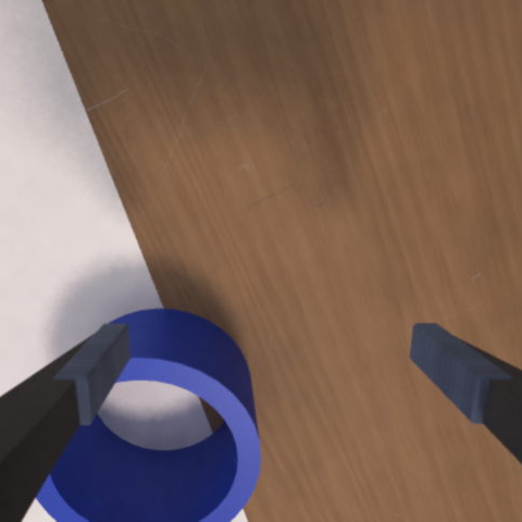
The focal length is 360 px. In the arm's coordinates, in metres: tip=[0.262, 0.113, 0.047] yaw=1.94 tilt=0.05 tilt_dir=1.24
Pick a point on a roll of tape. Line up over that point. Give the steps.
Roll of tape: pixel (173, 476)
Going straight down, the gripper lands at: (252, 275)
Error right in the picture ≈ -0.041 m
Error up in the picture ≈ -0.101 m
Picture right, in the arm's axes = (cos(yaw), sin(yaw)) = (cos(1.94), sin(1.94)) = (-0.361, 0.933)
Picture up, in the arm's axes = (-sin(yaw), cos(yaw)) = (-0.933, -0.361)
Move = error right × picture right + error up × picture up = -0.041 × (-0.361, 0.933) + (-0.101) × (-0.933, -0.361) = (0.109, -0.002) m
Goal = tip + move = (0.262, 0.113) + (0.109, -0.002) = (0.371, 0.111) m
Length of the move = √(0.109² + (-0.002)²) = 0.109 m
Lined up already (within 0.02 m)? 0.109 ≥ 0.02, so no
